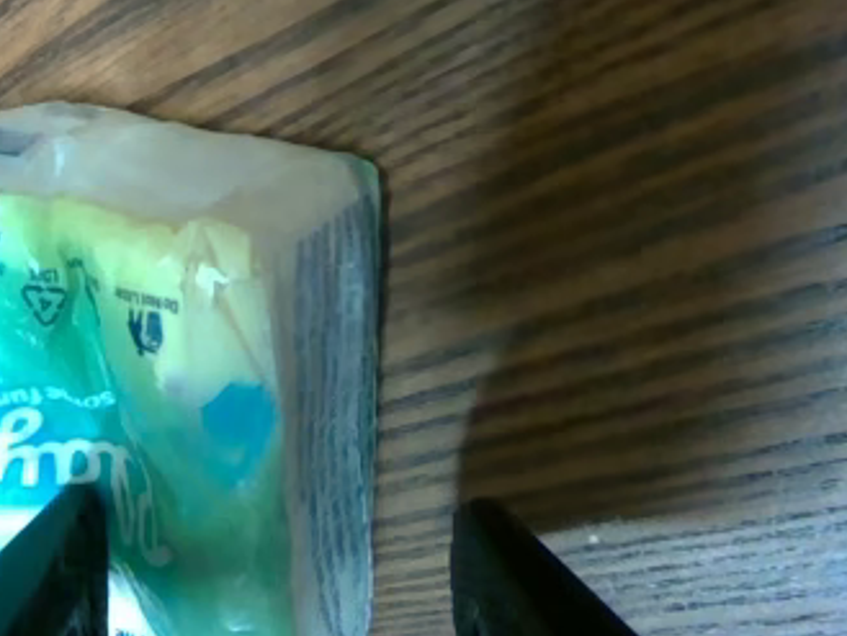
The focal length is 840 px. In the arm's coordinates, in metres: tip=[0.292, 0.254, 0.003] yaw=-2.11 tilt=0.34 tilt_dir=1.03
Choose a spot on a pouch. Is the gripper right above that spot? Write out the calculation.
Pouch: pixel (135, 366)
Where the gripper would land: (302, 540)
Error right in the image ~ -0.012 m
Error up in the image ~ 0.029 m
Image right, in the arm's axes = (cos(yaw), sin(yaw)) = (cos(-2.11), sin(-2.11)) = (-0.513, -0.858)
Image up, in the arm's axes = (-sin(yaw), cos(yaw)) = (0.858, -0.513)
Move = error right * image right + error up * image up = -0.012 * (-0.513, -0.858) + 0.029 * (0.858, -0.513) = (0.031, -0.005) m
Goal = tip + move = (0.292, 0.254) + (0.031, -0.005) = (0.323, 0.249) m
Length of the move = sqrt(0.031**2 + (-0.005)**2) = 0.031 m
Lined up (within 0.02 m)? 0.031 >= 0.02, so no
